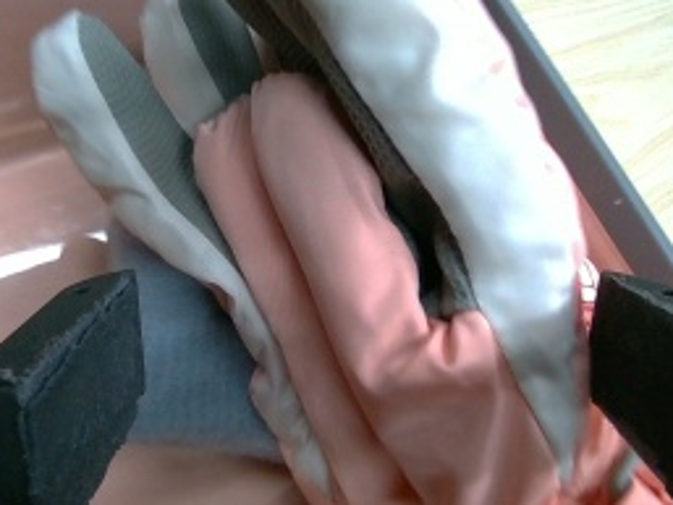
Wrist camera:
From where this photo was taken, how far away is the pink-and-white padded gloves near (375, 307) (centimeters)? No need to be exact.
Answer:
The pink-and-white padded gloves near (375, 307) sits about 9 centimeters away.
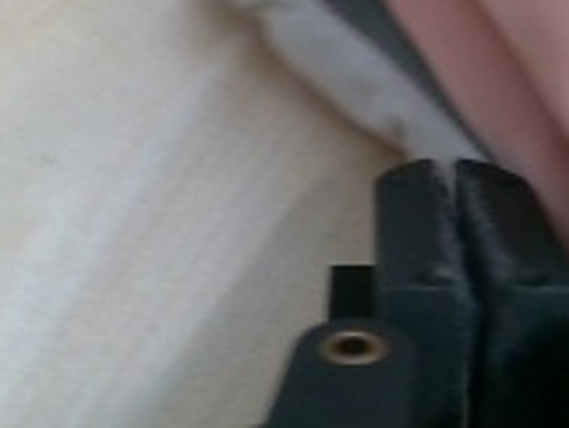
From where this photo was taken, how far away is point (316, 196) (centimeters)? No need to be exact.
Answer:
Point (316, 196) sits about 13 centimeters away.
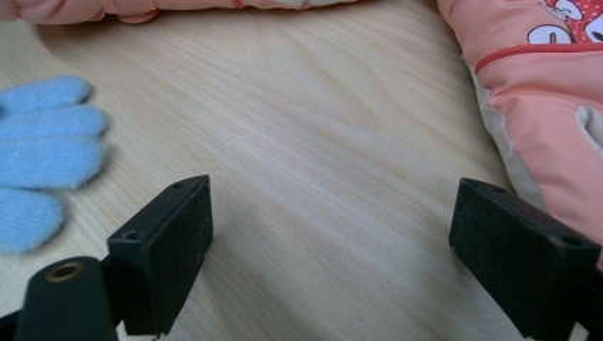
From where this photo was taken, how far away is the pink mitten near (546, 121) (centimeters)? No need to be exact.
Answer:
The pink mitten near (546, 121) sits about 9 centimeters away.
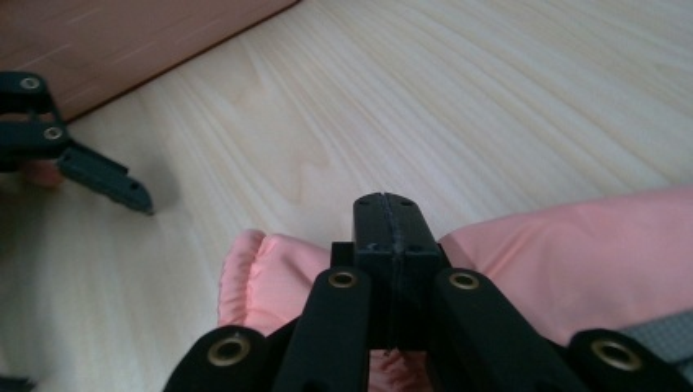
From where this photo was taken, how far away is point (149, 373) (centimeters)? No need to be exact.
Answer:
Point (149, 373) sits about 14 centimeters away.
